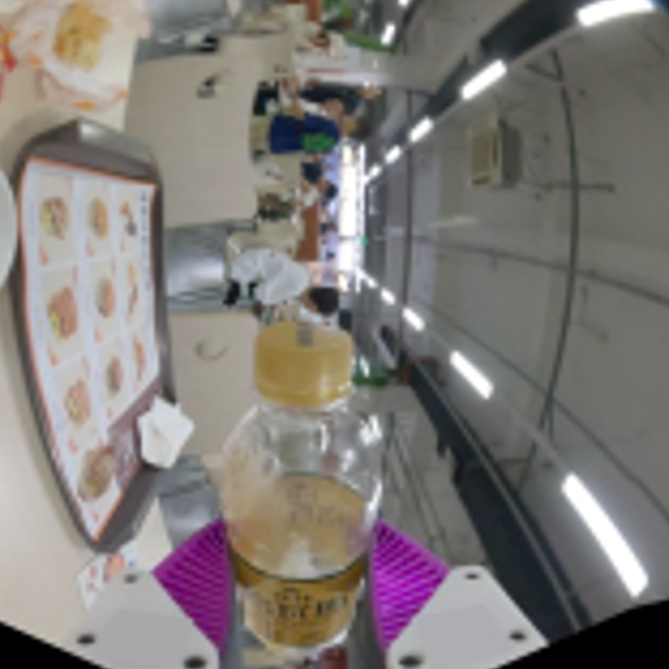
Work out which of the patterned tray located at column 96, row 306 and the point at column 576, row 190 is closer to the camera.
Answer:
The patterned tray located at column 96, row 306.
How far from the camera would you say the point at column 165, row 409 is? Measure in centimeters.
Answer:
About 47.3cm.
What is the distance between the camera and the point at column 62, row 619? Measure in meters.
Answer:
About 0.189m.
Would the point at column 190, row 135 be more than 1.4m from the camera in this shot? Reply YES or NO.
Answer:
NO.
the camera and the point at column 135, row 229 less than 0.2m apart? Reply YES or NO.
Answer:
NO.
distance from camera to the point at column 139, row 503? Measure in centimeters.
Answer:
About 36.4cm.
